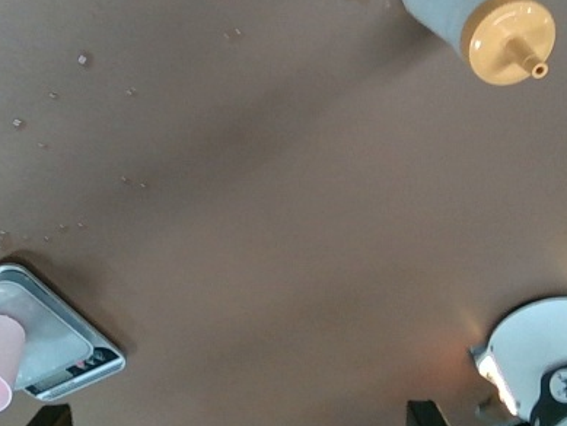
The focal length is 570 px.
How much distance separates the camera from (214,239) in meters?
0.623

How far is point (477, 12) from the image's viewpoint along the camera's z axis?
1.107 feet

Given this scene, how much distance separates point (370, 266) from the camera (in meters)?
0.657

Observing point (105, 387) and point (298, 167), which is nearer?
point (298, 167)

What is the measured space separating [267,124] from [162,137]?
102mm

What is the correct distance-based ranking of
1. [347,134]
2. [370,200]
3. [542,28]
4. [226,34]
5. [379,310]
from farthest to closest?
[379,310]
[370,200]
[347,134]
[226,34]
[542,28]

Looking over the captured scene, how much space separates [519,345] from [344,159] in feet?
1.079

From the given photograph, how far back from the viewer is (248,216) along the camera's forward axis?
606mm

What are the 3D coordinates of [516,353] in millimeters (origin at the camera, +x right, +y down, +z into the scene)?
(280, 169, 681)

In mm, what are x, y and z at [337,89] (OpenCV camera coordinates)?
(50, -114, 523)

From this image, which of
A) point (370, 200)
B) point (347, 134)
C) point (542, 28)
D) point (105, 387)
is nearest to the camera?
point (542, 28)

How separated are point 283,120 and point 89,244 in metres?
0.258

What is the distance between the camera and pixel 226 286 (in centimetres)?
66.5

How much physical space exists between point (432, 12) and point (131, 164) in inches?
12.43

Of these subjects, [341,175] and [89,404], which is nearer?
[341,175]

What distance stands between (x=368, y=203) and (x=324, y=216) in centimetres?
4.9

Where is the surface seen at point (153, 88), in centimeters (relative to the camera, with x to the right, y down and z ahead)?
(-11.9, -11.4, 51.2)

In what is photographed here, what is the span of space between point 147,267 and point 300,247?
0.175m

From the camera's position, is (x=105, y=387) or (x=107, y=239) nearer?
(x=107, y=239)

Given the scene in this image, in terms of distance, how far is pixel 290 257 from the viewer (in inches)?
25.32

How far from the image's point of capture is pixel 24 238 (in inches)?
23.87

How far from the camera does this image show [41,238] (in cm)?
60.8

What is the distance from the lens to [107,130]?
1.755 ft
